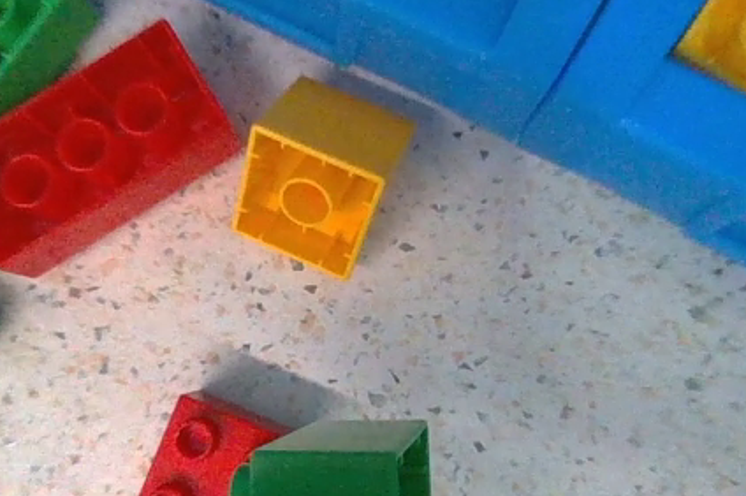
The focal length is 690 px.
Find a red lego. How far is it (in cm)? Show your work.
Location: (129, 129)
Edge pixels: (48, 88), (128, 218)
Apparent size = √((128 - 48)² + (218 - 88)²) = 153 px
Actual size ≈ 3.5 cm
Depth = focal length · actual size / apparent size = 690 · 3.5 / 153 = 15.8 cm
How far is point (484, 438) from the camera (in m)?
0.170
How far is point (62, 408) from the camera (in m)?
0.177
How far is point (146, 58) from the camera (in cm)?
16.3
